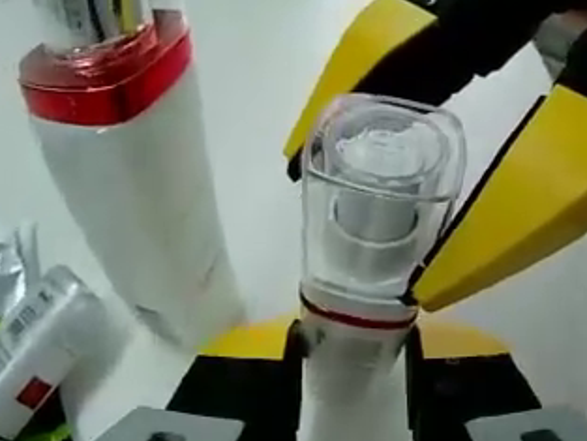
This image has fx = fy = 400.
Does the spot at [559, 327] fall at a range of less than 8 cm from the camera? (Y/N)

N

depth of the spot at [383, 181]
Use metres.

0.068 m.

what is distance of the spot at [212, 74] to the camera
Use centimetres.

It's roughly 32.2 cm from the lens.

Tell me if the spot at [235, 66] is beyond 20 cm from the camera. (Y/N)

Y

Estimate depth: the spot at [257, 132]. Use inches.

It's 10.5 in away.

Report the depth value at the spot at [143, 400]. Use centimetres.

It's roughly 14.8 cm from the lens.

